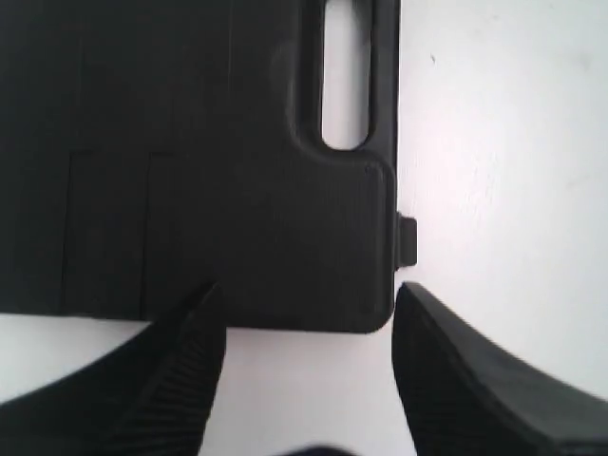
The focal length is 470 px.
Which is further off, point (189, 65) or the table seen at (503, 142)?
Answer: the table seen at (503, 142)
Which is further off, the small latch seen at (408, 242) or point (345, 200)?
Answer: the small latch seen at (408, 242)
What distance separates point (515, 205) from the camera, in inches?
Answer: approximately 10.1 inches
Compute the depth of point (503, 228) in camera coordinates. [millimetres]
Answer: approximately 255 millimetres
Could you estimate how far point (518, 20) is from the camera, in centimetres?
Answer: approximately 26.0 centimetres
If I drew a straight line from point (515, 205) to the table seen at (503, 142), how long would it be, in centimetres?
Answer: approximately 3.5 centimetres
